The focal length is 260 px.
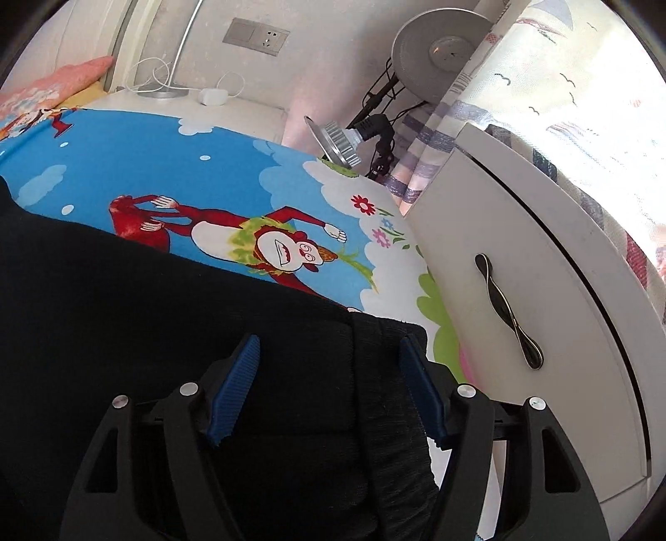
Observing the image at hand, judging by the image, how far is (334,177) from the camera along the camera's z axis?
1.111 ft

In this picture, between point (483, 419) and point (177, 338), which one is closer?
point (483, 419)

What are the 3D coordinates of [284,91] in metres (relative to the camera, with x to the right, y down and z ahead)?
(-0.150, -0.538, 0.598)

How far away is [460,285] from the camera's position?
24.8cm

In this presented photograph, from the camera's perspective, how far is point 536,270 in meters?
0.17

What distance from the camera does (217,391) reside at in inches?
2.80

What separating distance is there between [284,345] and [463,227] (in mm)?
240

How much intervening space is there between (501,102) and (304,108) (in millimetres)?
580

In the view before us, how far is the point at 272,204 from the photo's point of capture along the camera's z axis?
23.1cm

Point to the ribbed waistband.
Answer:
[391, 395]

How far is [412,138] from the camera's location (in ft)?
1.77

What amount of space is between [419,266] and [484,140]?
0.18m

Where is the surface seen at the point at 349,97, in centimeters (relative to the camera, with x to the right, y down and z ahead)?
(4.0, -53.7, 63.5)

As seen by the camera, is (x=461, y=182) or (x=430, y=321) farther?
(x=461, y=182)

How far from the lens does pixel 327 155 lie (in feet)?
1.47

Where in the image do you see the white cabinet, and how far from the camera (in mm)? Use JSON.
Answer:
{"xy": [541, 291], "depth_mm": 163}

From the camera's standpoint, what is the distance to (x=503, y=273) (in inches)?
8.07

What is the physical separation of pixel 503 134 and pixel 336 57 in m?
0.58
